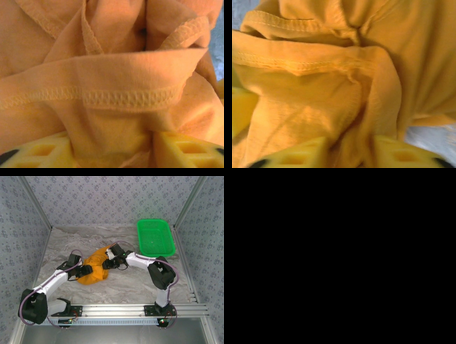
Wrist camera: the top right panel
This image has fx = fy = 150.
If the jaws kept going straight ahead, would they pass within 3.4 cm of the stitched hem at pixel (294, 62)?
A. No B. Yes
A.
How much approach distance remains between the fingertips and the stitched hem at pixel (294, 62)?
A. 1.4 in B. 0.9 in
B.
